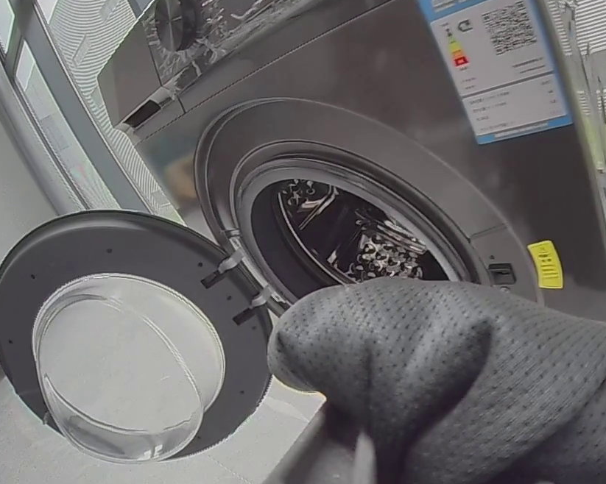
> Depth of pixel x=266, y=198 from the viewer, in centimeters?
roughly 52.3 centimeters
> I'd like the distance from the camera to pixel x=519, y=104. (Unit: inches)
roughly 7.9 inches
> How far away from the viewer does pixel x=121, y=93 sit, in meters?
roughly 0.485 meters
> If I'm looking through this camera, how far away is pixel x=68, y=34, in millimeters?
roughly 1993 millimeters
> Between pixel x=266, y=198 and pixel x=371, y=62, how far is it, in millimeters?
roughly 303 millimeters
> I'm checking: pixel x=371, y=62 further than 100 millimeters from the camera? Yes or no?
yes
